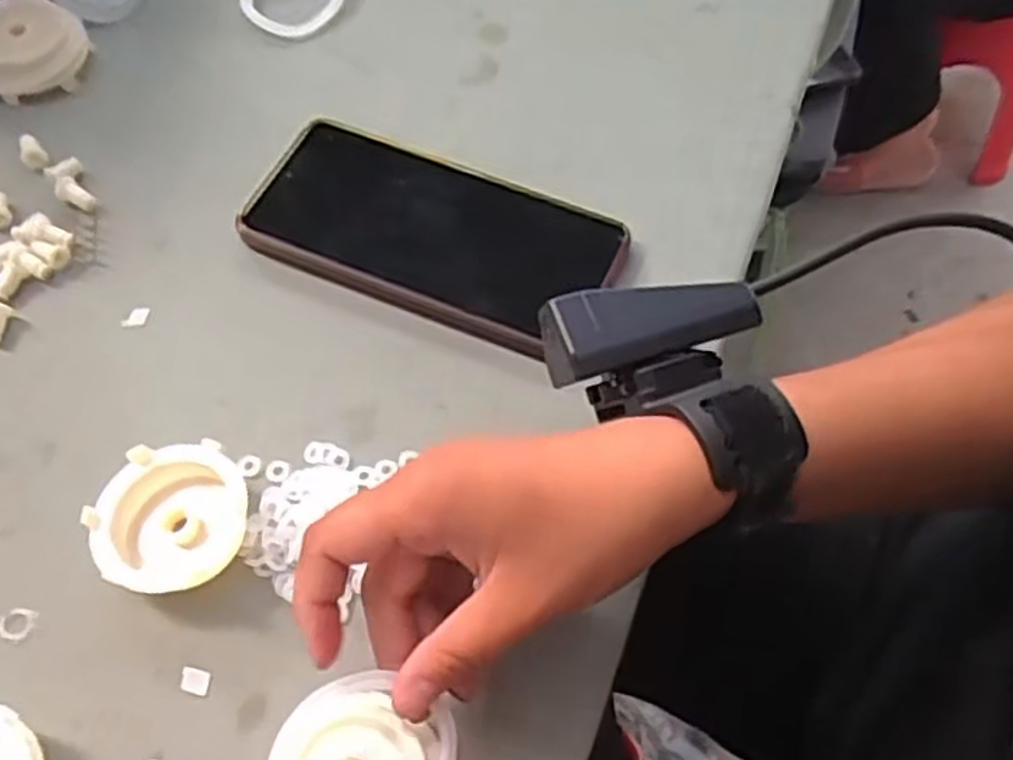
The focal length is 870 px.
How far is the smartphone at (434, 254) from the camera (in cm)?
40.1
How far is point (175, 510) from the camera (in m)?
0.32
